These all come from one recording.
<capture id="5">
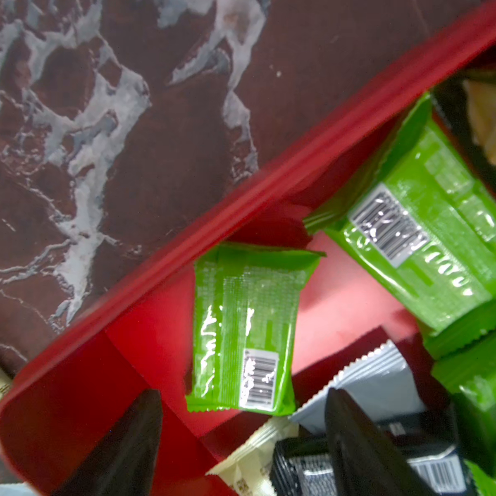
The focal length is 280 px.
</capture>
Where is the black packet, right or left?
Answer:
Right.
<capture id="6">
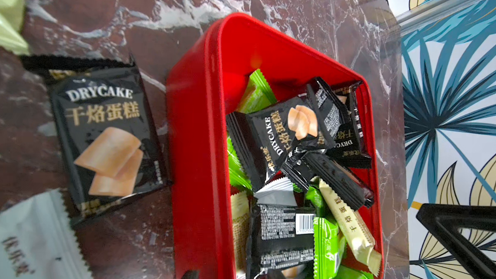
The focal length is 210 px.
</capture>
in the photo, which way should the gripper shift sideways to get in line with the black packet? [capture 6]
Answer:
Left.
